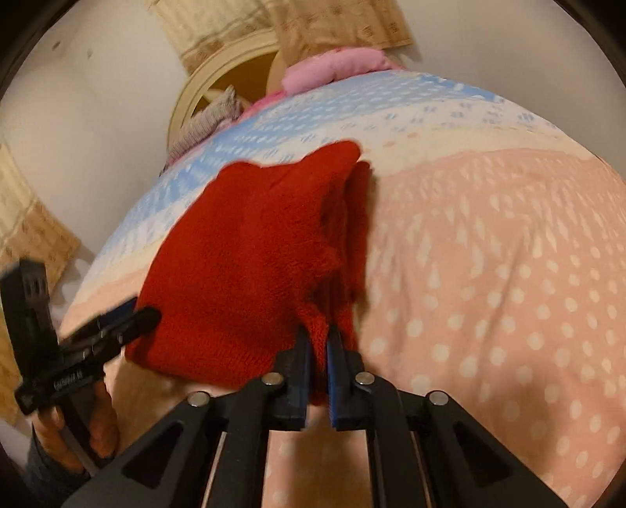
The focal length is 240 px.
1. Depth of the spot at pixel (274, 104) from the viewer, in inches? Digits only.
40.4
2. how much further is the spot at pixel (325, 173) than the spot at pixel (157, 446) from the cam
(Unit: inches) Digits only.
4.7
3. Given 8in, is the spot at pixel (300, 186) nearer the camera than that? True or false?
True
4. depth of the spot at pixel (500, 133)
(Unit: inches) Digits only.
8.5
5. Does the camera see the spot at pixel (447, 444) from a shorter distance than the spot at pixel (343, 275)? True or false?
True
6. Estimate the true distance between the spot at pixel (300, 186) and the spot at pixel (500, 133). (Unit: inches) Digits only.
11.8
